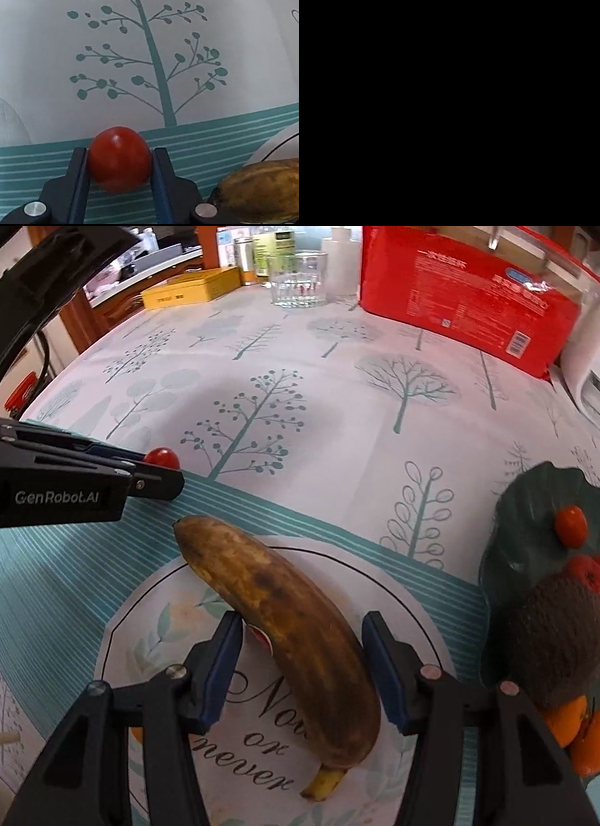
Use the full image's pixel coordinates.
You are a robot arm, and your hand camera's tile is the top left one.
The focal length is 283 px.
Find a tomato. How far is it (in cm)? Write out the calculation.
Location: (119, 158)
Edges: (88, 159), (151, 159)
Size in pixels = 151 − 88 = 63 px
Real size ≈ 2.6 cm
Depth = focal length × real size ÷ size in pixels = 283 × 2.6 ÷ 63 = 11.7 cm
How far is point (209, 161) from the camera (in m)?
0.135
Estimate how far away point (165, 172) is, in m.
0.100
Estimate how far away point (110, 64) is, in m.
0.143
